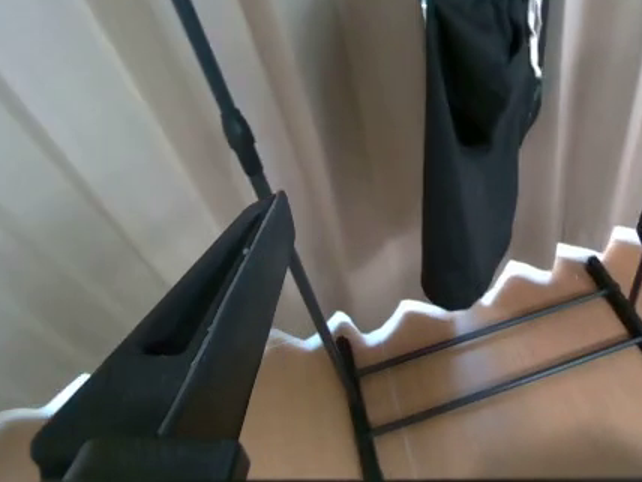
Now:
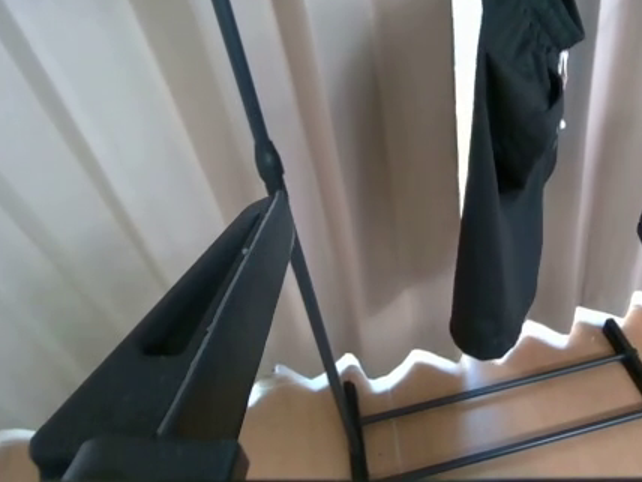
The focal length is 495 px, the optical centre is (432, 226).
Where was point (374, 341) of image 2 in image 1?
[362, 295]
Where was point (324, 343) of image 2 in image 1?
[314, 305]
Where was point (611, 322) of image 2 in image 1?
[593, 259]
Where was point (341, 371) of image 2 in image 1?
[333, 329]
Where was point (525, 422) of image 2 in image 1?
[515, 361]
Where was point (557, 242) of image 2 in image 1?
[537, 185]
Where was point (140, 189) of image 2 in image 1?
[105, 165]
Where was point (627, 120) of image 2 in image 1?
[602, 57]
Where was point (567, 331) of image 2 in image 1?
[550, 267]
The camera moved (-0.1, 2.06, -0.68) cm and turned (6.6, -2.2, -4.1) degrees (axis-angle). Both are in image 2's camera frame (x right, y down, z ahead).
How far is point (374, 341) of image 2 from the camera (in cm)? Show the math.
Same point in image 1: (362, 295)
Lens distortion: small
With the camera's turn undone = (362, 295) rotated by (-6.6, 2.2, 4.1) degrees = (373, 349)
Shift in y = 349 - 341 = 8 px, too small to triangulate
Estimated depth: about 123.3 cm
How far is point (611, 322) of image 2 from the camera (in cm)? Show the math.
Same point in image 1: (593, 259)
Lens distortion: small
With the camera's turn undone = (593, 259) rotated by (-6.6, 2.2, 4.1) degrees = (612, 330)
Shift in y = 330 - 322 = 8 px, too small to triangulate
Estimated depth: about 141.2 cm
